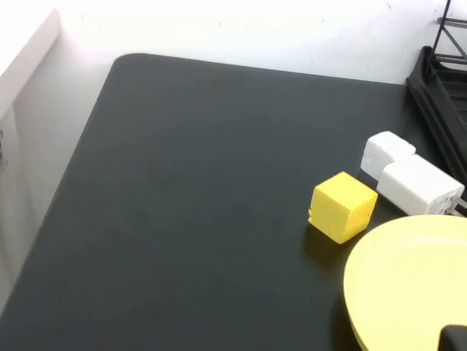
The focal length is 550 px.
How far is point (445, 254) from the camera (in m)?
0.428
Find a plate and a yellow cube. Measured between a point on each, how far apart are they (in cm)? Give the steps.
Plate: pixel (421, 273), depth ≈ 41.0 cm
Yellow cube: pixel (343, 202), depth ≈ 41.7 cm
Difference across the image ≈ 7.8 cm
Depth difference = 41.7 − 41.0 = 0.7 cm
Straight-line distance = √(difference across the image² + depth difference²) = √(7.8² + 0.7²) = 7.8 cm
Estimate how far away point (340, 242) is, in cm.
43.0
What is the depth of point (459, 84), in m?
0.668
